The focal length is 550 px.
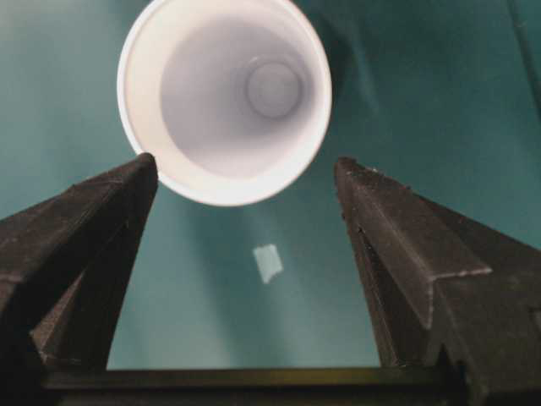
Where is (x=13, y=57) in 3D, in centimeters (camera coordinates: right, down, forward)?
(-13.6, -8.2, 29.4)

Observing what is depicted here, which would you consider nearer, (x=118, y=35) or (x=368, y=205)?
(x=368, y=205)

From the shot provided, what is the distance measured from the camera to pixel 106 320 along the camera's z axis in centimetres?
12.8

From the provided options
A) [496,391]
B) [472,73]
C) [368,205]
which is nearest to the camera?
[496,391]

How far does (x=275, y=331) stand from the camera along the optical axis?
29.8 cm

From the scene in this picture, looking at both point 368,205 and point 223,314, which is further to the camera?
point 223,314

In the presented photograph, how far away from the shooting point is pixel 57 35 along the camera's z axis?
288 millimetres

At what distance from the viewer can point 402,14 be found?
10.30 inches

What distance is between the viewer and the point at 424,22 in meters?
0.261

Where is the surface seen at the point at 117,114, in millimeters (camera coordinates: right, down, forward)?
(-80, -51, 291)

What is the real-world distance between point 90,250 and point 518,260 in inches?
3.05

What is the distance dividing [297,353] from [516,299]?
0.748ft

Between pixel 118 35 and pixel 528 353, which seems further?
pixel 118 35

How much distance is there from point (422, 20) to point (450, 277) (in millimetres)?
207

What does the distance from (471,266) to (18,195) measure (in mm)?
278

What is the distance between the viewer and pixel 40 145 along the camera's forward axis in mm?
300

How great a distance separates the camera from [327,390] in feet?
0.251

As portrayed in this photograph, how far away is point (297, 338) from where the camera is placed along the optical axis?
0.297m

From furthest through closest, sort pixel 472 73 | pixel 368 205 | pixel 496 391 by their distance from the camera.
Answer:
pixel 472 73, pixel 368 205, pixel 496 391

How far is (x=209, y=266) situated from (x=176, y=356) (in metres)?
0.057

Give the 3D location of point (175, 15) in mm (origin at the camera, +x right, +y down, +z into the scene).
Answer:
(-34, -72, 202)

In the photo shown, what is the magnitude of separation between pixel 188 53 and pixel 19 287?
156 mm

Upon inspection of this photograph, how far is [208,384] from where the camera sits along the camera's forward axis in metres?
0.075
